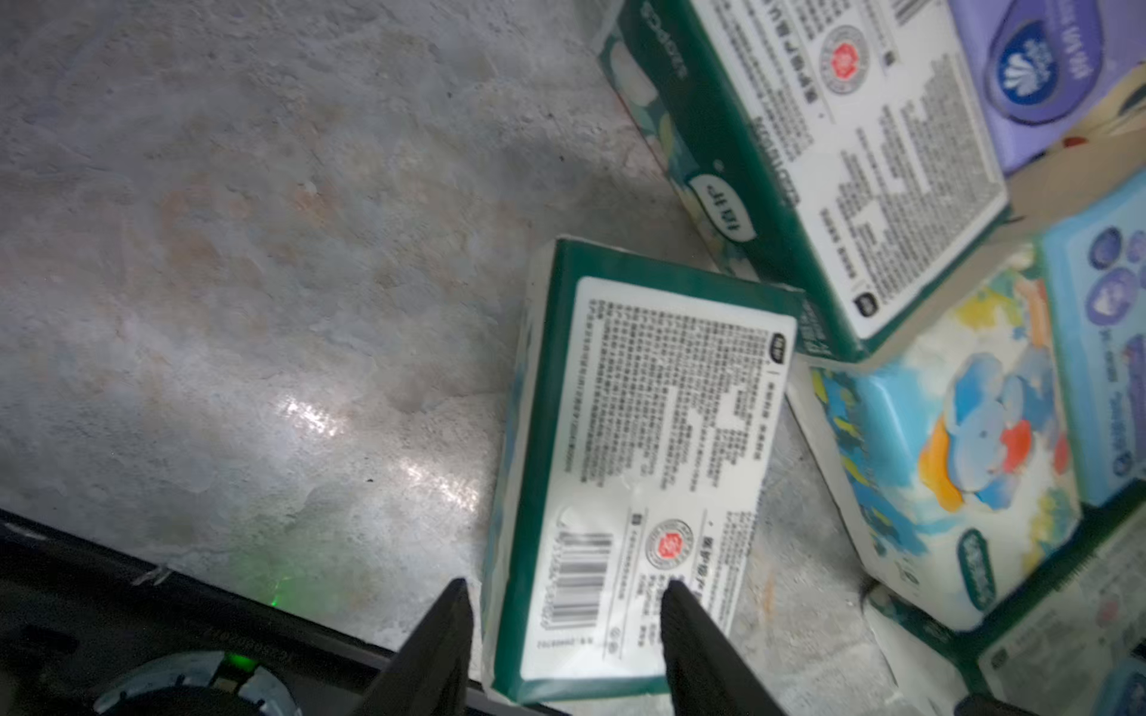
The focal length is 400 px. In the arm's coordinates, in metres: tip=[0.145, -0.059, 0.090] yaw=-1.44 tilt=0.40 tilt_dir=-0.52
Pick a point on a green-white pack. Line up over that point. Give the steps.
Green-white pack: pixel (652, 434)
Where the gripper would land: (540, 522)
Gap right in the image ≈ 0.036 m
Gap up in the image ≈ 0.023 m
Image right, in the arm's axes = (cos(yaw), sin(yaw)) = (cos(-1.44), sin(-1.44)) = (0.130, -0.991)
Image up, in the arm's axes = (-sin(yaw), cos(yaw)) = (0.991, 0.130)
Move = gap right * image right + gap up * image up = 0.036 * (0.130, -0.991) + 0.023 * (0.991, 0.130) = (0.027, -0.033) m
New position = tip + move = (0.145, -0.059) + (0.027, -0.033) = (0.172, -0.092) m
Distance to move = sqrt(0.027^2 + (-0.033)^2) = 0.043 m
Already lined up (within 0.02 m)? 0.043 >= 0.02, so no
